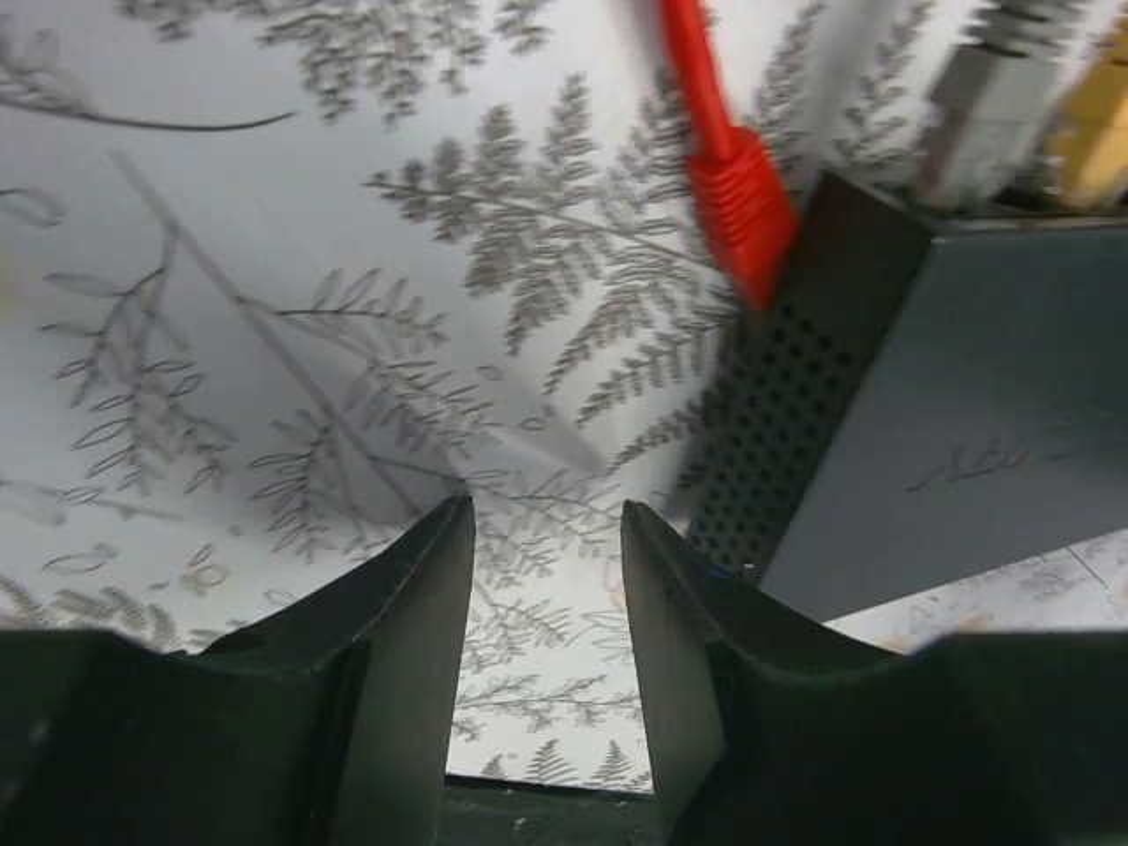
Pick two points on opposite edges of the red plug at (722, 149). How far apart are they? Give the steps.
Real span ≈ 1.1 cm
Endpoints: (688, 162), (757, 136)
Span in the image = √((757 - 688)² + (162 - 136)²) = 74 px
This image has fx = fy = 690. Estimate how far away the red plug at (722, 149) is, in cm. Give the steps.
Distance from the camera = focal length · real span / span in the image = 690 · 1.1 / 74 = 10.3 cm
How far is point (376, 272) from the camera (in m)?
0.108
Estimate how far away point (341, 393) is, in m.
0.121
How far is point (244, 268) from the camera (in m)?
0.102
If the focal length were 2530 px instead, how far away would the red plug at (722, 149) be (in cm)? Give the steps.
Distance from the camera = focal length · real span / span in the image = 2530 · 1.1 / 74 = 37.6 cm
